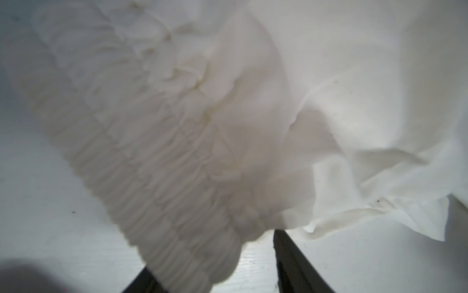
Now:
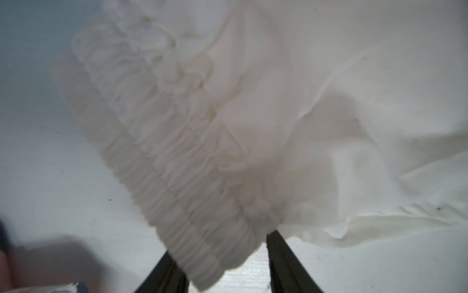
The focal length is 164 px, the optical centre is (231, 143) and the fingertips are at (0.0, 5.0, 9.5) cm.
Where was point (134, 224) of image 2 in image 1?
[104, 237]
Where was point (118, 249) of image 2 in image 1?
[84, 266]
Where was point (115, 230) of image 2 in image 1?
[81, 245]
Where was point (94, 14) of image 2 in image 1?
out of view
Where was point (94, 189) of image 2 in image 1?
[52, 201]
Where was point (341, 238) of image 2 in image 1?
[312, 232]
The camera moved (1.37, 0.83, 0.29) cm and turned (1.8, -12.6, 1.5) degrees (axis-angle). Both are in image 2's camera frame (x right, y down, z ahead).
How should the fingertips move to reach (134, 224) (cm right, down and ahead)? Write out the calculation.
In image 1: (104, 237)
Lens distortion: small
Without the rotation = (104, 237) rotated by (-1.8, 12.6, -1.5) degrees = (155, 234)
Shift in x = 155 - 134 = 21 px
Pixels from centre = 155 - 231 = -76 px
Depth = (focal length * move right - pixels from centre * move ahead) / shift = (164 * 1.37 - (-76) * 0.29) / 21 = (224.68 - (-22.04)) / 21 = 246.72 / 21 = 11.7 cm
Right of the camera ≈ -6.9 cm
Down from the camera ≈ 5.5 cm
Offset = (right, down, depth) - fingertips = (-6.9, 5.5, 11.7) - (0.0, 5.0, 9.5) = (-6.9, 0.5, 2.2) cm
Between the fingers? no
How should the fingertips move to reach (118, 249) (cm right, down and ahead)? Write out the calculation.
In image 1: (84, 266)
Lens distortion: small
Without the rotation = (84, 266) rotated by (-1.8, 12.6, -1.5) degrees = (139, 258)
Shift in x = 139 - 118 = 21 px
Pixels from centre = 139 - 231 = -92 px
Depth = (focal length * move right - pixels from centre * move ahead) / shift = (164 * 1.37 - (-92) * 0.29) / 21 = (224.68 - (-26.68)) / 21 = 251.36 / 21 = 12.0 cm
Right of the camera ≈ -8.3 cm
Down from the camera ≈ 7.3 cm
Offset = (right, down, depth) - fingertips = (-8.3, 7.3, 12.0) - (0.0, 5.0, 9.5) = (-8.3, 2.3, 2.5) cm
Between the fingers? no
